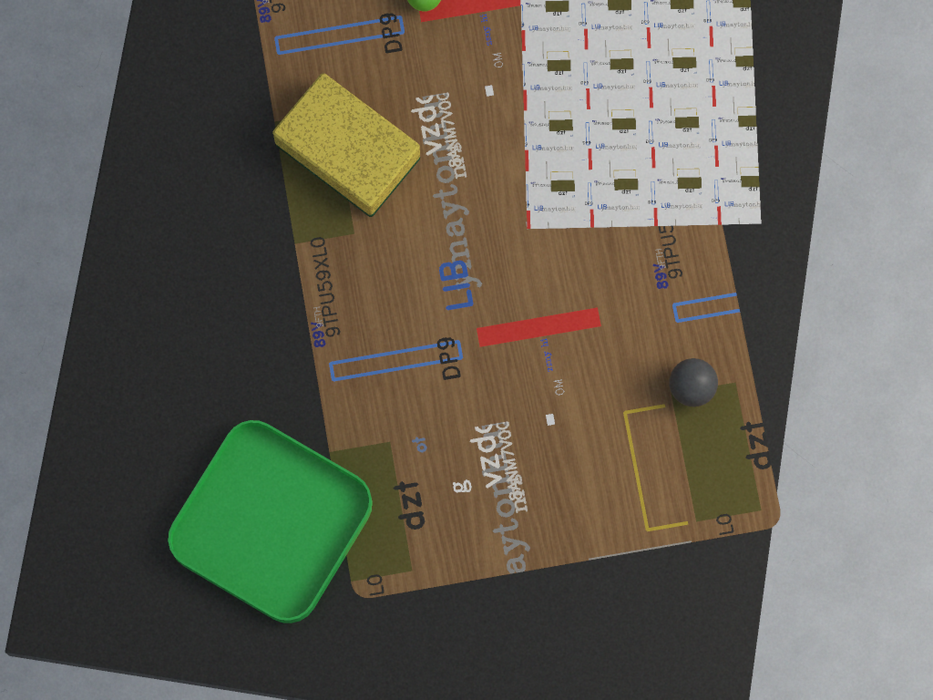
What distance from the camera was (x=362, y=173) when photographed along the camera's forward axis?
2548mm

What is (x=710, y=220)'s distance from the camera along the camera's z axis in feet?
8.444

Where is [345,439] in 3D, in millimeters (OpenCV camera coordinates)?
(-106, 79, 2528)

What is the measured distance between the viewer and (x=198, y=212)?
101.53 inches

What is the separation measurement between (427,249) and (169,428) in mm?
280

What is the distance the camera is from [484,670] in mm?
2480

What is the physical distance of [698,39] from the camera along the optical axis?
2614 mm

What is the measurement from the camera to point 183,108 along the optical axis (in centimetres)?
260.2

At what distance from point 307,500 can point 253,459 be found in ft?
0.198

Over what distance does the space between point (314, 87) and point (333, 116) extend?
31mm

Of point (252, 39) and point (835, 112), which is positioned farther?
point (835, 112)

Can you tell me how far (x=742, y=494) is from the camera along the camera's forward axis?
2515 mm

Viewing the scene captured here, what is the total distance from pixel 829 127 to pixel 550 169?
85.3cm

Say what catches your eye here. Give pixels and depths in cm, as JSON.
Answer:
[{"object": "ball", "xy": [693, 382], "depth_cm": 249.5}]

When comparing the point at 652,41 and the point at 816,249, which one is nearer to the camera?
the point at 652,41

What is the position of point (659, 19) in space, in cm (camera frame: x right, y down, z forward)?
(17.6, -30.2, 261.9)

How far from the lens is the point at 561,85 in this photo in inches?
102.54

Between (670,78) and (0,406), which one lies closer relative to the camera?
(670,78)
